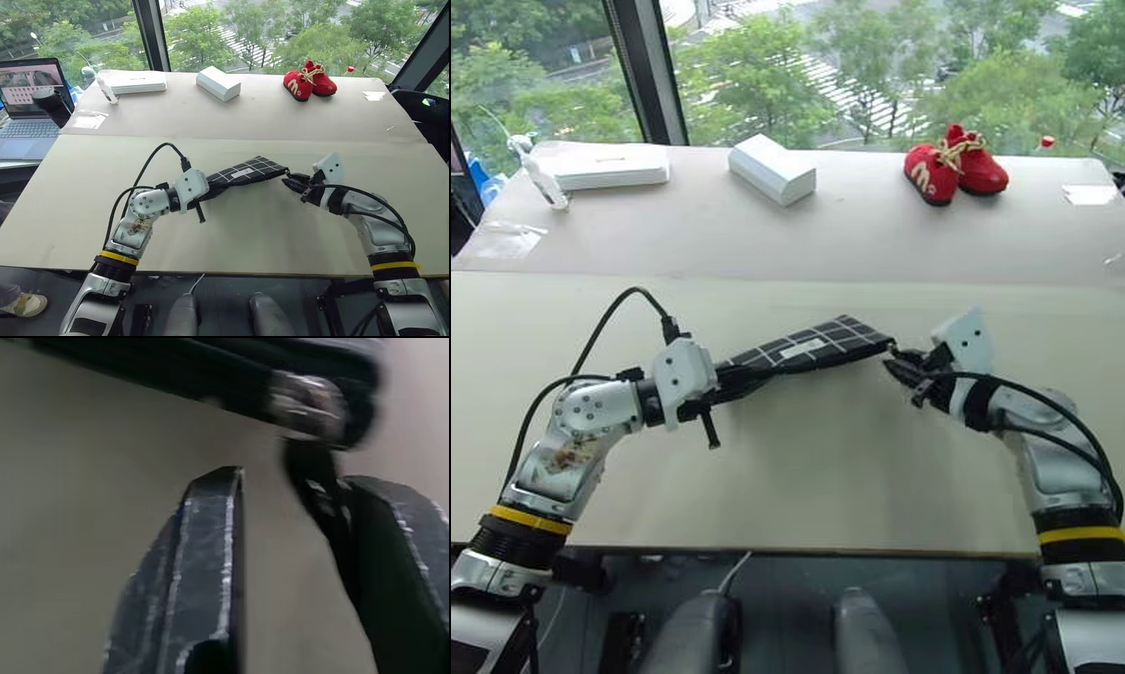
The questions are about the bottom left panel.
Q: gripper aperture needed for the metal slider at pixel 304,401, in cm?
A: Roughly 1.3 cm
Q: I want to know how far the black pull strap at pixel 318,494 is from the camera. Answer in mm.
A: Roughly 95 mm
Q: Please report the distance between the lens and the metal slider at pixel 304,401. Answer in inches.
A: Roughly 3.5 in
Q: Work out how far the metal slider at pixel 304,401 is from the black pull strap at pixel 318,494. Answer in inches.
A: Roughly 0.7 in
